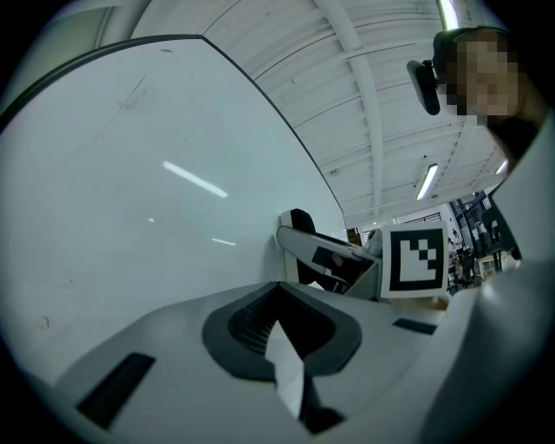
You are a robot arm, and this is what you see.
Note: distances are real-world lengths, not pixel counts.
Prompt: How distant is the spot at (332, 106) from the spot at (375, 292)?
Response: Best guess: 165.2 cm.

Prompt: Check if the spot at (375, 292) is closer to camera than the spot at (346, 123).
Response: Yes

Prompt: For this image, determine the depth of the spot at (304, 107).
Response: 108.7 cm from the camera.

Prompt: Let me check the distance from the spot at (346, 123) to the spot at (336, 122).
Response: About 13.0 cm, straight-line.

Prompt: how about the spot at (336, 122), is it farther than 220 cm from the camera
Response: No

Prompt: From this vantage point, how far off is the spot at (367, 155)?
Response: 155.4 cm or so.

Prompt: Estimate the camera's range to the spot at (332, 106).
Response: Somewhere near 104.5 cm.

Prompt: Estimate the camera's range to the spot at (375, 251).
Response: Around 10.8 cm.

